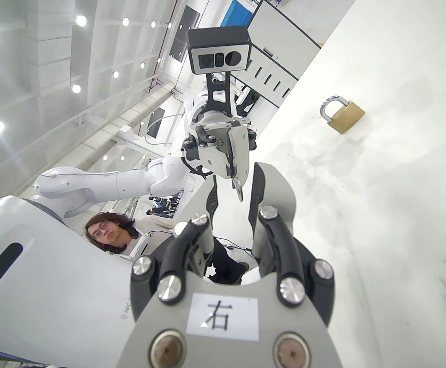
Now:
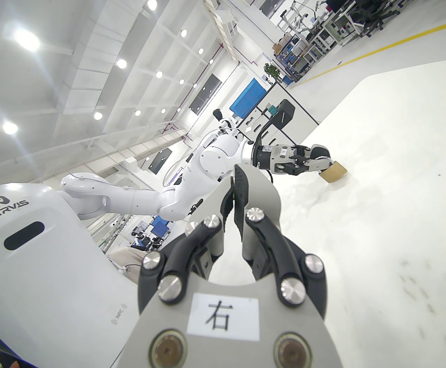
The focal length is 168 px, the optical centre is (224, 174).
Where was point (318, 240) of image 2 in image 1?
[327, 212]
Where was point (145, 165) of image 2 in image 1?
[141, 130]
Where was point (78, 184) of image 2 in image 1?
[52, 183]
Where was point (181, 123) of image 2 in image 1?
[165, 76]
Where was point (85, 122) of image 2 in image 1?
[66, 98]
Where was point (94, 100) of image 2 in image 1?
[67, 72]
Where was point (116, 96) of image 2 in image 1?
[87, 60]
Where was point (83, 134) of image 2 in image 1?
[68, 113]
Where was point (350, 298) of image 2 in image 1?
[368, 296]
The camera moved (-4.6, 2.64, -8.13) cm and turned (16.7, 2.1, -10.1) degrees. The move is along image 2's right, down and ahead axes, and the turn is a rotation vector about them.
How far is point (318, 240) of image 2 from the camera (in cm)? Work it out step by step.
Same point in image 1: (327, 212)
Lens distortion: small
With the camera's turn undone = (327, 212) rotated by (-16.7, -2.1, 10.1) degrees = (318, 287)
Parallax in y = 287 − 240 = 47 px
Pixels from centre = 287 − 174 = 113 px
Depth = (focal length × move down − pixels from centre × move ahead) ÷ parallax = (168 × 2.64 − 113 × (-8.13)) ÷ 47 = (443.52 − (-918.69)) ÷ 47 = 1362.21 ÷ 47 = 29.0 cm
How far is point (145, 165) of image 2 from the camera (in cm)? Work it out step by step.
Same point in image 1: (141, 130)
Lens distortion: small
With the camera's turn undone = (141, 130) rotated by (-16.7, -2.1, 10.1) degrees = (142, 165)
Parallax in x = 142 − 145 = -3 px, too small to triangulate
Depth by eye ≈ 570.9 cm
